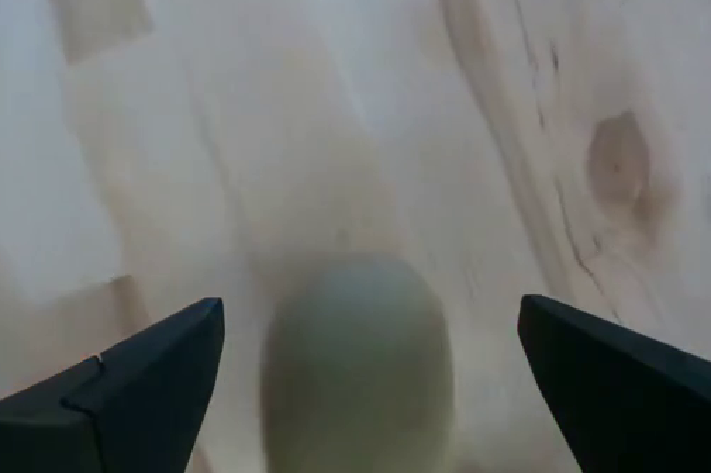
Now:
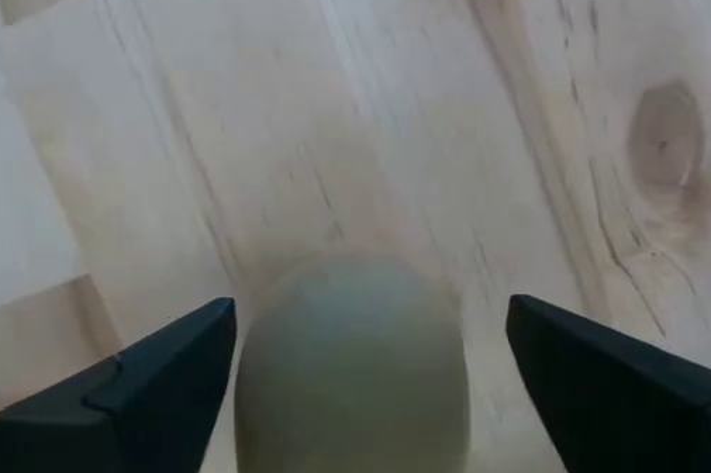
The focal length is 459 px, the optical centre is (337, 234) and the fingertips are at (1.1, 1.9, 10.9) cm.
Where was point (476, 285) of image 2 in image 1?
[462, 284]
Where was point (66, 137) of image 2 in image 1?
[117, 158]
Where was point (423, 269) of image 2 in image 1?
[416, 270]
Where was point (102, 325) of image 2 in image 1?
[139, 317]
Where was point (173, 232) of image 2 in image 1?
[204, 238]
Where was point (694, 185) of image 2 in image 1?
[643, 199]
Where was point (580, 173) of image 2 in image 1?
[548, 190]
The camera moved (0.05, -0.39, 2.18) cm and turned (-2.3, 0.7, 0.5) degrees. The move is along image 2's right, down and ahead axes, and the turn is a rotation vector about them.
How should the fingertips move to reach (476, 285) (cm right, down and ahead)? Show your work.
In image 1: (462, 284)
Lens distortion: small
With the camera's turn undone = (462, 284) rotated by (2.3, -0.7, -0.5) degrees = (456, 264)
Parallax in y = 264 − 285 = -21 px
Pixels from centre = 264 − 234 = 30 px
Depth = (focal length × move down − pixels from centre × move ahead) / parallax = (459 × (-0.39) − 30 × 2.18) / (-21) = (-179.01 − 65.4) / (-21) = -244.41 / (-21) = 11.6 cm
Right of the camera = (x − centre x) × depth / focal length = (476 − 337) × 11.6 / 459 = 3.5 cm
Down from the camera = (y − centre y) × depth / focal length = (285 − 234) × 11.6 / 459 = 1.3 cm
From the fingertips = (right, down, depth) − fingertips = (3.5, 1.3, 11.6) − (1.1, 1.9, 10.9) = (2.4, -0.6, 0.7) cm
Would closing now pinch that exact spot? maybe
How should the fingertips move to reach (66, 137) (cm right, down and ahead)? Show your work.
In image 1: (117, 158)
Lens distortion: small
With the camera's turn undone = (117, 158) rotated by (2.3, -0.7, -0.5) degrees = (108, 140)
Parallax in x = 108 − 66 = 42 px
Pixels from centre = 108 − 337 = -229 px
Depth = (focal length × move right − pixels from centre × move ahead) / parallax = (459 × 0.05 − (-229) × 2.18) / 42 = (22.95 − (-499.22)) / 42 = 522.17 / 42 = 12.4 cm
Right of the camera = (x − centre x) × depth / focal length = (66 − 337) × 12.4 / 459 = -7.3 cm
Down from the camera = (y − centre y) × depth / focal length = (137 − 234) × 12.4 / 459 = -2.6 cm
From the fingertips = (right, down, depth) − fingertips = (-7.3, -2.6, 12.4) − (1.1, 1.9, 10.9) = (-8.4, -4.5, 1.5) cm
Would closing now pinch that exact spot? no
